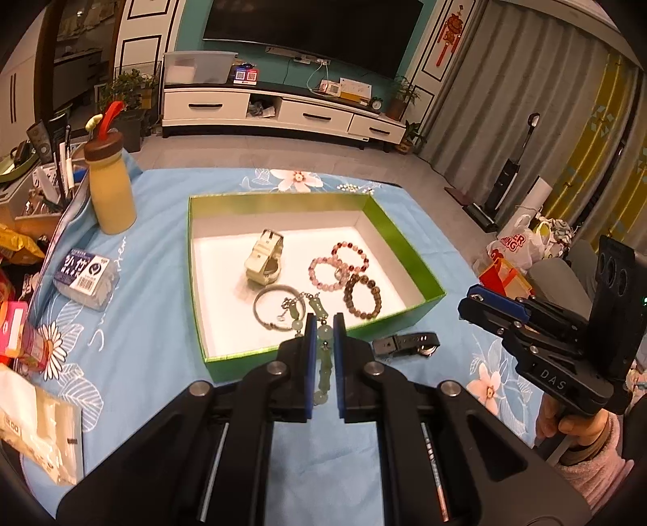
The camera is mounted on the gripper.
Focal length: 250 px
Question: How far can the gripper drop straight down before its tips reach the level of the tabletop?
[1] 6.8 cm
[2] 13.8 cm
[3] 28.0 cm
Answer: 2

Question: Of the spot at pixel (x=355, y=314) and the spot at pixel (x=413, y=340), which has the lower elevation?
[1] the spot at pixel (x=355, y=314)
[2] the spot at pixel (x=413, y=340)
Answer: 1

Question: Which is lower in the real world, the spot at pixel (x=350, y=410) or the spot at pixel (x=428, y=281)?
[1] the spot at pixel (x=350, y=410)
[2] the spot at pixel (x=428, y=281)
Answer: 2

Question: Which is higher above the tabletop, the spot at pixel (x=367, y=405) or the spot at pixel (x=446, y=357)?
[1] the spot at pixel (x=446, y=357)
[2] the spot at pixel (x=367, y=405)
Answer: 2

